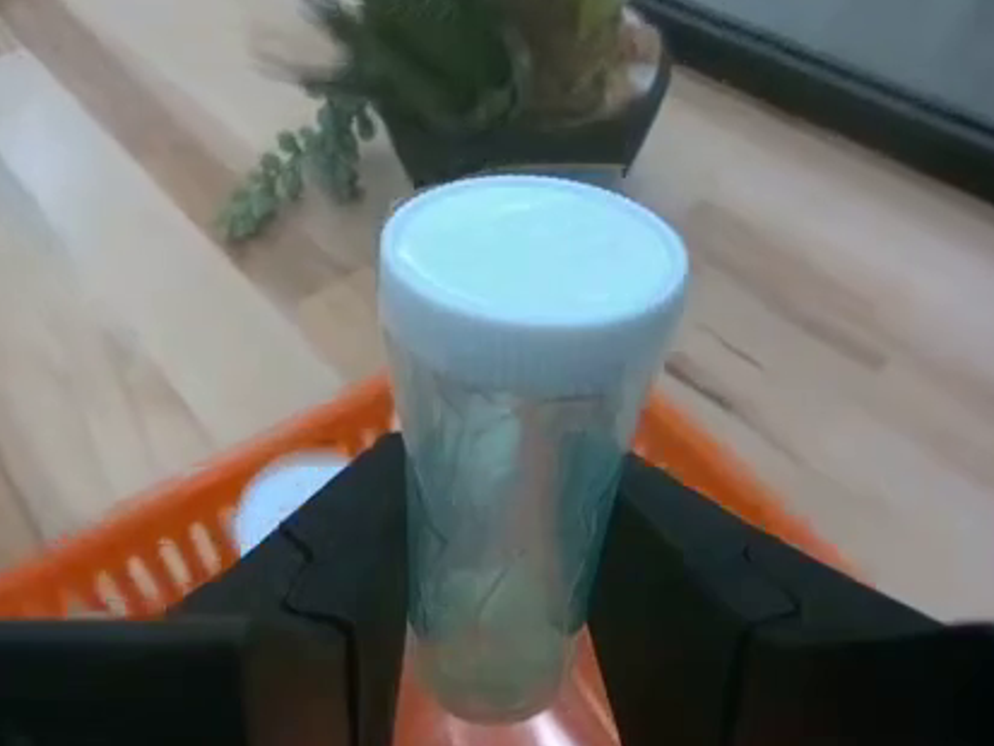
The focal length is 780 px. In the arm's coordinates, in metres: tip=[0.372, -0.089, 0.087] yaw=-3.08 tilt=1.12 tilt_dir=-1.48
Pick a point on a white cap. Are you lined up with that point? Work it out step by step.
White cap: pixel (533, 253)
Spot straight below the gripper: (491, 458)
Error right in the picture ~ 0.003 m
Error up in the picture ~ -0.004 m
Picture right, in the arm's axes = (cos(yaw), sin(yaw)) = (cos(-3.08), sin(-3.08)) = (-0.998, -0.062)
Picture up, in the arm's axes = (-sin(yaw), cos(yaw)) = (0.062, -0.998)
Move = error right * picture right + error up * picture up = 0.003 * (-0.998, -0.062) + (-0.004) * (0.062, -0.998) = (-0.003, 0.004) m
New position = tip + move = (0.372, -0.089) + (-0.003, 0.004) = (0.369, -0.085) m
Distance to move = sqrt((-0.003)**2 + 0.004**2) = 0.005 m
Lined up (within 0.02 m)? 0.005 < 0.02, so yes
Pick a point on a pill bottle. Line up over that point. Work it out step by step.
Pill bottle: pixel (523, 443)
Spot straight below the gripper: (491, 458)
Error right in the picture ~ 0.002 m
Error up in the picture ~ -0.018 m
Picture right, in the arm's axes = (cos(yaw), sin(yaw)) = (cos(-3.08), sin(-3.08)) = (-0.998, -0.062)
Picture up, in the arm's axes = (-sin(yaw), cos(yaw)) = (0.062, -0.998)
Move = error right * picture right + error up * picture up = 0.002 * (-0.998, -0.062) + (-0.018) * (0.062, -0.998) = (-0.003, 0.018) m
New position = tip + move = (0.372, -0.089) + (-0.003, 0.018) = (0.369, -0.071) m
Distance to move = sqrt((-0.003)**2 + 0.018**2) = 0.018 m
Lined up already (within 0.02 m)? 0.018 < 0.02, so yes
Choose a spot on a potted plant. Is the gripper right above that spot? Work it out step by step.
Potted plant: pixel (484, 34)
Spot straight below the gripper: (491, 458)
Error right in the picture ~ 0.007 m
Error up in the picture ~ 0.152 m
Picture right, in the arm's axes = (cos(yaw), sin(yaw)) = (cos(-3.08), sin(-3.08)) = (-0.998, -0.062)
Picture up, in the arm's axes = (-sin(yaw), cos(yaw)) = (0.062, -0.998)
Move = error right * picture right + error up * picture up = 0.007 * (-0.998, -0.062) + 0.152 * (0.062, -0.998) = (0.002, -0.152) m
New position = tip + move = (0.372, -0.089) + (0.002, -0.152) = (0.374, -0.241) m
Distance to move = sqrt(0.002**2 + (-0.152)**2) = 0.152 m
Lined up (within 0.02 m)? 0.152 >= 0.02, so no
